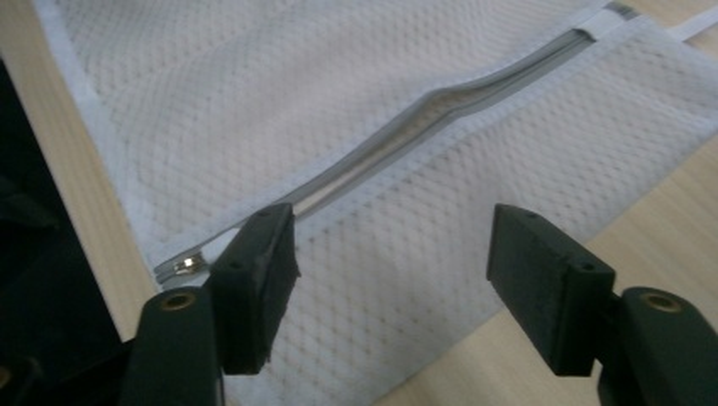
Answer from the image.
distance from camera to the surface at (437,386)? 0.128 m.
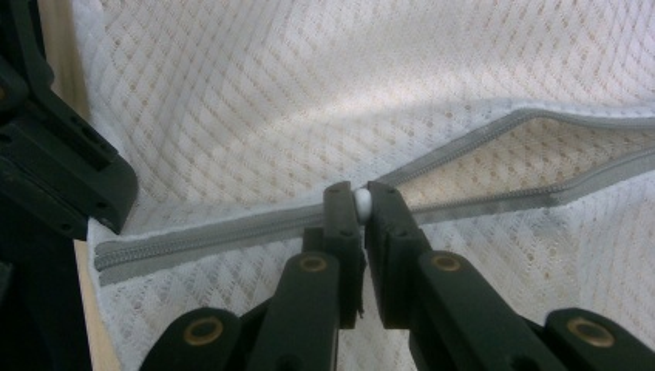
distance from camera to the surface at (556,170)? 0.124 m.
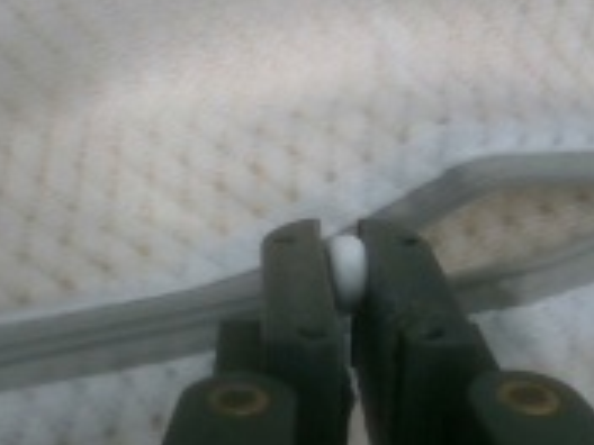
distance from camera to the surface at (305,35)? 0.132 m.
